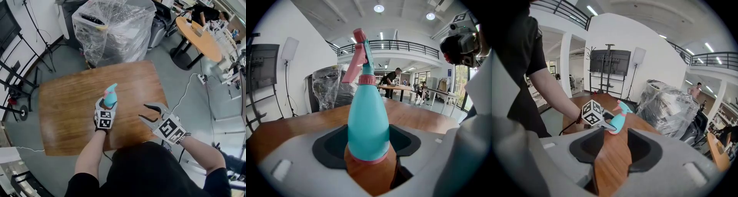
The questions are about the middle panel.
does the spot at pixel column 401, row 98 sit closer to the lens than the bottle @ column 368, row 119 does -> no
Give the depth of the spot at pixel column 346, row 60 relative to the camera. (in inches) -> 138.7 in
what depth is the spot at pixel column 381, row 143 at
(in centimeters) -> 6.2 cm
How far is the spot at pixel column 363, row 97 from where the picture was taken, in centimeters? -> 7.7 cm
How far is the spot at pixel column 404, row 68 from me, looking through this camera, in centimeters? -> 395.8 cm
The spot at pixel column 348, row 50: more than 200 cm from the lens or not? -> yes
